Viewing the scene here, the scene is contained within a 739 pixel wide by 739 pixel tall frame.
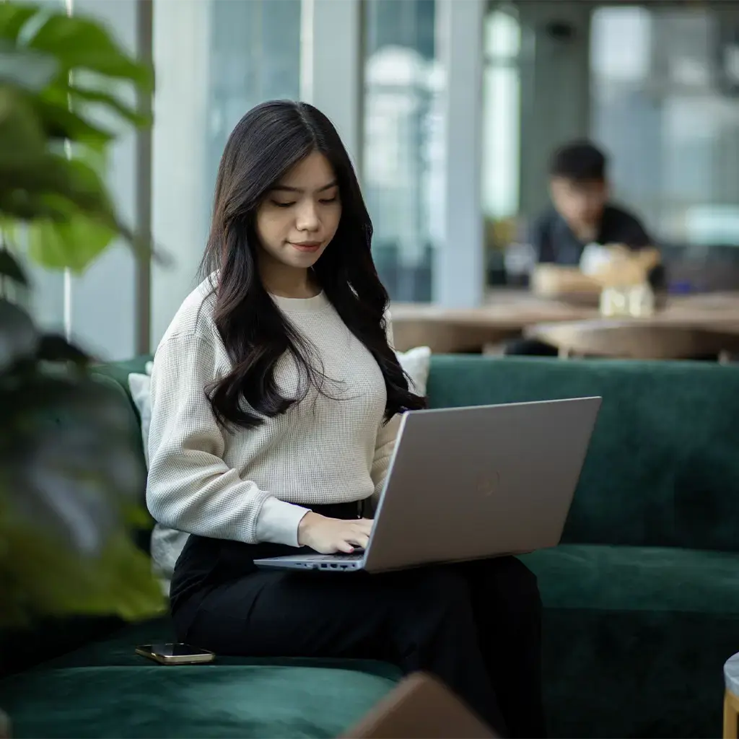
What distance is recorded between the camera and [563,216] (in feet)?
34.2

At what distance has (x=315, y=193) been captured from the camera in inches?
161

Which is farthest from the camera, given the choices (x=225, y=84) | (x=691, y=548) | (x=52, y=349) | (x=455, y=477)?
(x=225, y=84)

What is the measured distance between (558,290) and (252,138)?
588 centimetres

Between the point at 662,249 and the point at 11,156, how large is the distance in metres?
19.2

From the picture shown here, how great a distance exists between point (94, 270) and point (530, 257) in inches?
502

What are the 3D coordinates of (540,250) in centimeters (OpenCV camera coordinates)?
(75, -52, 1066)

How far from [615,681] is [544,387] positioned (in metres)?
1.14

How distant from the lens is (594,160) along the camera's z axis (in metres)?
9.91

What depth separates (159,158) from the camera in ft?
21.4

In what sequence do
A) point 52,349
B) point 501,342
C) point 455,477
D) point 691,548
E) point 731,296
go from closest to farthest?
point 52,349, point 455,477, point 691,548, point 501,342, point 731,296

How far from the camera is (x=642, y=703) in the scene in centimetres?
467

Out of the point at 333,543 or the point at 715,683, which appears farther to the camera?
the point at 715,683

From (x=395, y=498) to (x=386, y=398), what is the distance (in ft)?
2.82

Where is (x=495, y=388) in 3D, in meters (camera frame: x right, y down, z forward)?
(0.29, 0.04, 5.66)

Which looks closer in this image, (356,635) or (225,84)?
(356,635)

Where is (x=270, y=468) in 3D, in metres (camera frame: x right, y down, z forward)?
(-0.16, 0.16, 3.93)

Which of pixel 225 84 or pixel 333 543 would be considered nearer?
pixel 333 543

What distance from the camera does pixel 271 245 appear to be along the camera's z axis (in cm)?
409

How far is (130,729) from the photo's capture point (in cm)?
302

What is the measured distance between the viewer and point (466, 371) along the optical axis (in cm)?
566

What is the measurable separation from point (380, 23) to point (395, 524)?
9.29 metres

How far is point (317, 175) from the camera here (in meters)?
4.09
